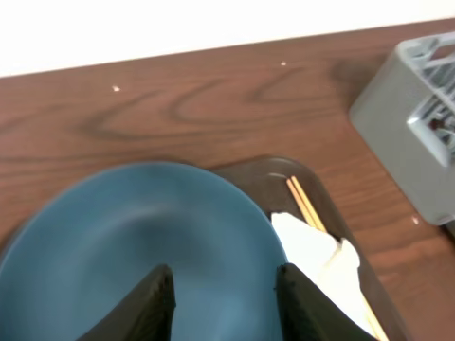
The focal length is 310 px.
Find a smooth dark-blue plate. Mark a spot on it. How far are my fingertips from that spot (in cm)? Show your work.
Where the fingertips would meet: at (223, 279), depth ≈ 9.5 cm
Smooth dark-blue plate: at (153, 213), depth ≈ 26.5 cm
Ahead = object depth - fingertip depth = 26.5 - 9.5 = 17.0 cm
Right of the fingertips ≈ -6.2 cm
Down from the fingertips ≈ 0.3 cm
Distance = √(ahead² + right² + down²) = √(17.0² + (-6.2)² + 0.3²) = 18.1 cm
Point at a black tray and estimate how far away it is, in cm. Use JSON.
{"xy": [258, 175], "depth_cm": 32.6}
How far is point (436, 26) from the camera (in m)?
0.541
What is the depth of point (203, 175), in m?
0.259
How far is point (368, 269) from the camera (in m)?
0.278
